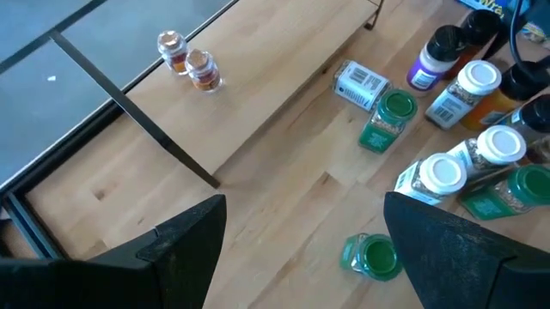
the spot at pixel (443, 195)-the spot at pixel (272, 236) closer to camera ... The spot at pixel (443, 195).
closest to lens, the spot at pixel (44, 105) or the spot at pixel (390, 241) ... The spot at pixel (390, 241).
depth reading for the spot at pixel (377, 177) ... 416mm.
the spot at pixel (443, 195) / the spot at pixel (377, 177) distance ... 116mm.
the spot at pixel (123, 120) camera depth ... 468mm.
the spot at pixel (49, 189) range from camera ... 433mm.
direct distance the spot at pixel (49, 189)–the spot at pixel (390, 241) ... 498mm.
